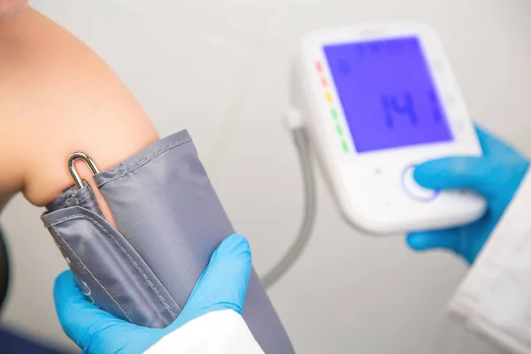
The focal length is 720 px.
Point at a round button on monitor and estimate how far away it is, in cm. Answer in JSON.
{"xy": [417, 188], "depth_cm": 49.1}
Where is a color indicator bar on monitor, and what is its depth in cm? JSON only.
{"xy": [331, 103], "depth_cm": 49.0}
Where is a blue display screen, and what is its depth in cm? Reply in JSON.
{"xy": [388, 94], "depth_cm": 50.5}
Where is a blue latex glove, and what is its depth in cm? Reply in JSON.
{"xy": [476, 179], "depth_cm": 48.8}
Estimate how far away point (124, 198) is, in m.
0.393
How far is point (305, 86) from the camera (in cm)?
49.2
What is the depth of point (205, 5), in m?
0.585
